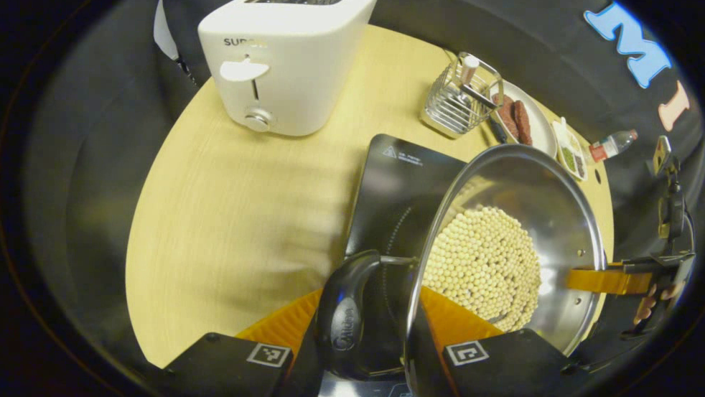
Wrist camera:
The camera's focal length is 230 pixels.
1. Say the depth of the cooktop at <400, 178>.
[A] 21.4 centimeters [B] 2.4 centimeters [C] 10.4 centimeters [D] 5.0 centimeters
A
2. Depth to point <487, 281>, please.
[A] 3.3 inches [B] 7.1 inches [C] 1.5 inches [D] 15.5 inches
B
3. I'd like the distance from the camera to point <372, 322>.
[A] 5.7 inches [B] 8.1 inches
A
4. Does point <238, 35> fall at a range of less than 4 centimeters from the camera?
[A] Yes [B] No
B
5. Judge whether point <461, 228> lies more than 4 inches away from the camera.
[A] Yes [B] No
A
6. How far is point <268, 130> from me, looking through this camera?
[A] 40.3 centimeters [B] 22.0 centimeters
B
